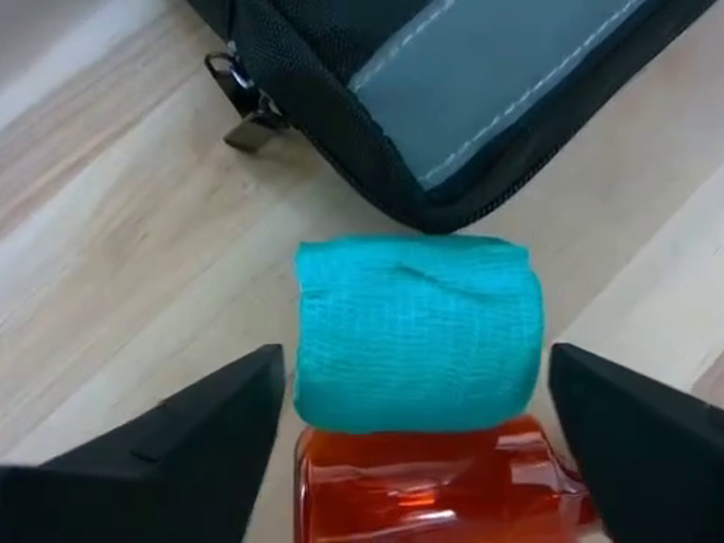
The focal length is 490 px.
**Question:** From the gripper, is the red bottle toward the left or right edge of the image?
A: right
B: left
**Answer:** A

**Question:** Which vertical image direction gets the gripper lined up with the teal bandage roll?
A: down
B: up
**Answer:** B

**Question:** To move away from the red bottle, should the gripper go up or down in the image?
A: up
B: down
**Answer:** A

